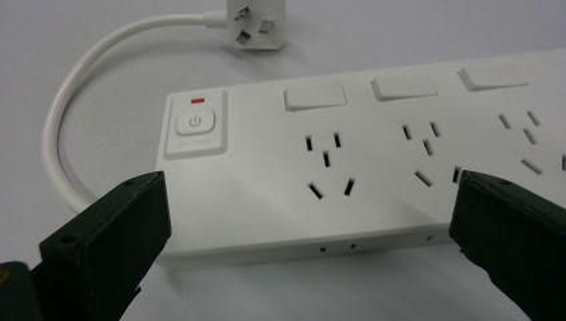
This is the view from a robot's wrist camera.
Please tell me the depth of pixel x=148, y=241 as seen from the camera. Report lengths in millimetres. 78 millimetres
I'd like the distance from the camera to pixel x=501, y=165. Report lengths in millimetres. 119 millimetres
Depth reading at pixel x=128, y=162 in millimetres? 162 millimetres
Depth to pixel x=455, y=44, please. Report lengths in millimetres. 195 millimetres
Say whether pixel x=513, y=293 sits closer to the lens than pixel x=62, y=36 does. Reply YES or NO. YES
